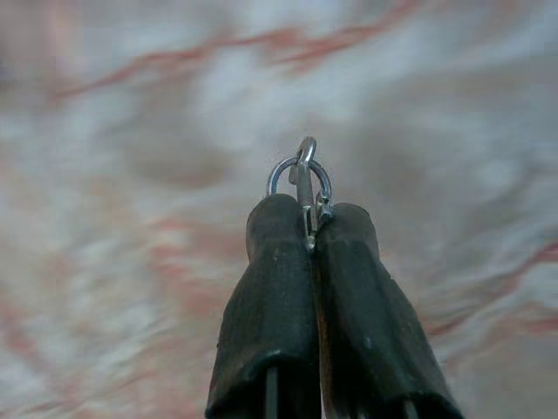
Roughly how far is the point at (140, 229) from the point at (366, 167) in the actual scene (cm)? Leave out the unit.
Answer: 13.1
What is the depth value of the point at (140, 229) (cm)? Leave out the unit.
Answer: 20.2
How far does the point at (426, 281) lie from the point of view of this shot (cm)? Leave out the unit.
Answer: 23.1
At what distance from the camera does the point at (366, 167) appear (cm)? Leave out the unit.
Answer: 18.1
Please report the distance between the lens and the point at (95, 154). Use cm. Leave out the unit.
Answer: 17.5
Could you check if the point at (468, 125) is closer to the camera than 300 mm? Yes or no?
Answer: Yes
